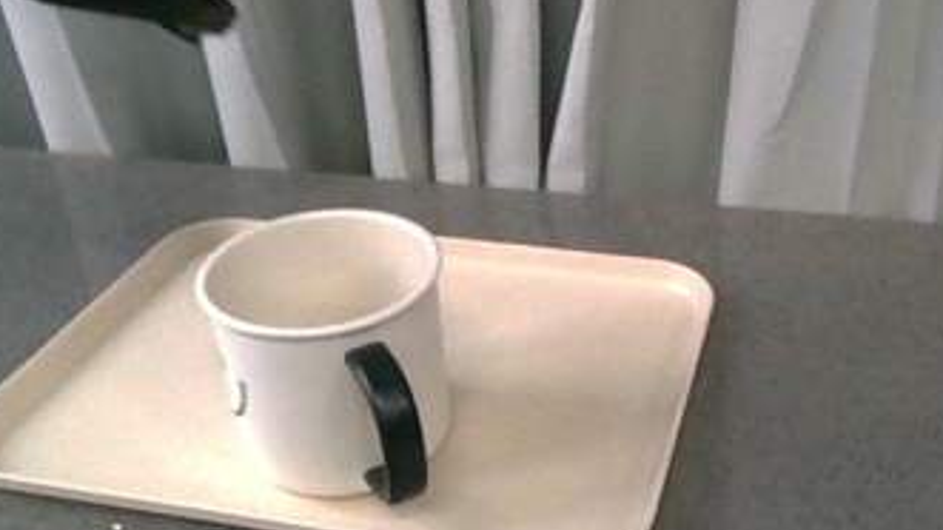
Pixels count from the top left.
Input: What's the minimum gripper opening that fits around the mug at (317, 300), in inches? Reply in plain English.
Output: Width-wise, the mug at (317, 300) comes in at 3.4 in.
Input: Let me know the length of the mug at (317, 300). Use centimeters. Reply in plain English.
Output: The longest visible dimension of the mug at (317, 300) is 12.1 cm.
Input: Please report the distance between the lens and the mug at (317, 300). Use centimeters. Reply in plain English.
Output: From the lens, the mug at (317, 300) is about 49.3 cm away.
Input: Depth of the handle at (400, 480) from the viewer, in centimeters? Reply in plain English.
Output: The depth of the handle at (400, 480) is 42.5 cm.
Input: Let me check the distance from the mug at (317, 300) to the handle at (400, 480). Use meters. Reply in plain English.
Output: From the mug at (317, 300) to the handle at (400, 480) it is 0.108 m.
